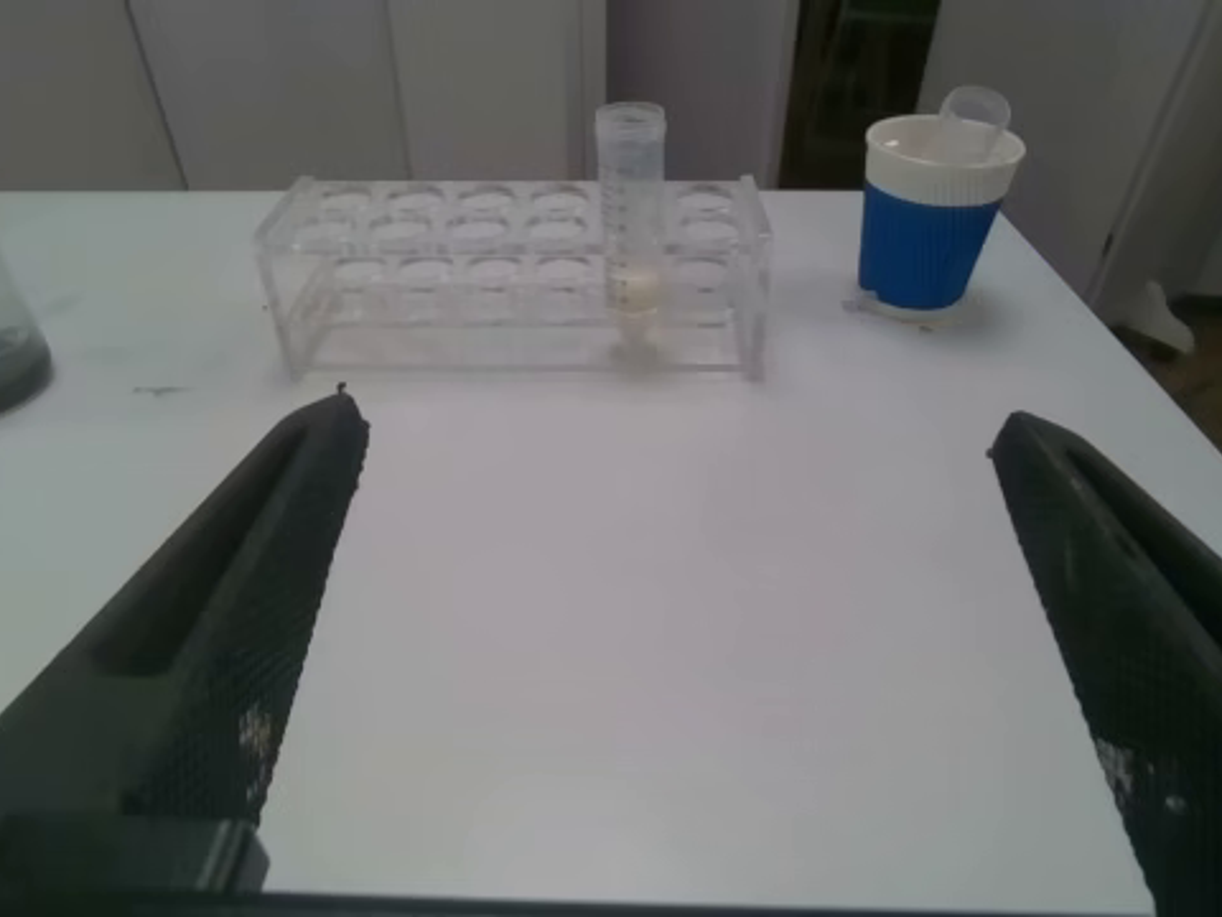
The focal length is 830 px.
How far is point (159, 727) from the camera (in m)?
0.07
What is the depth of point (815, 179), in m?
2.51
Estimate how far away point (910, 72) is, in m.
2.54
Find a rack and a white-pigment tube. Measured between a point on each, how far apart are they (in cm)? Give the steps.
Rack: at (515, 268), depth ≈ 39.2 cm
White-pigment tube: at (630, 207), depth ≈ 37.3 cm
Difference in the image plane ≈ 5.9 cm
Depth difference = 39.2 − 37.3 = 1.9 cm
Distance = √(difference in the image plane² + depth difference²) = √(5.9² + 1.9²) = 6.2 cm
